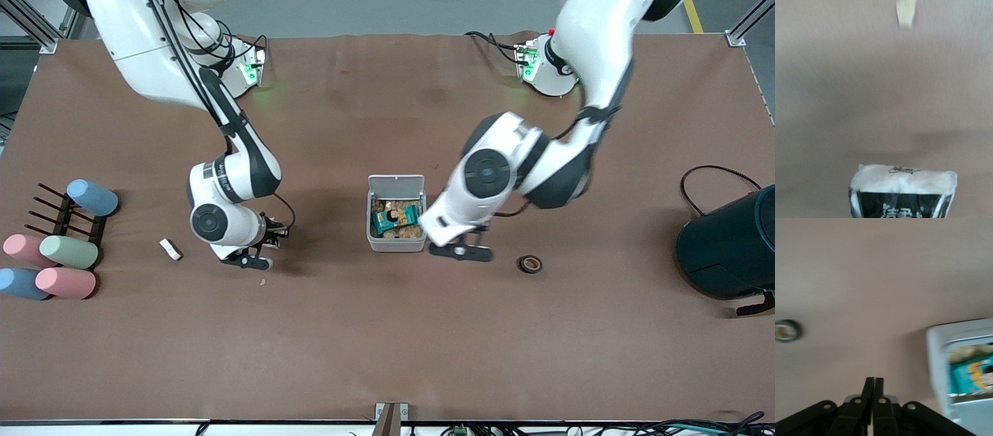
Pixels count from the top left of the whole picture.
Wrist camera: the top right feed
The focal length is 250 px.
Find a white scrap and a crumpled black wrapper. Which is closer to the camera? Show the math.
White scrap: pixel (907, 8), depth: about 14.3 cm
Crumpled black wrapper: pixel (901, 209), depth: about 10.3 cm
Comparison: 10.3 < 14.3
Answer: crumpled black wrapper
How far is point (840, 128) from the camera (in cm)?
17.2
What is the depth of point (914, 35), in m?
0.148
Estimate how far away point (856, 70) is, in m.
0.156
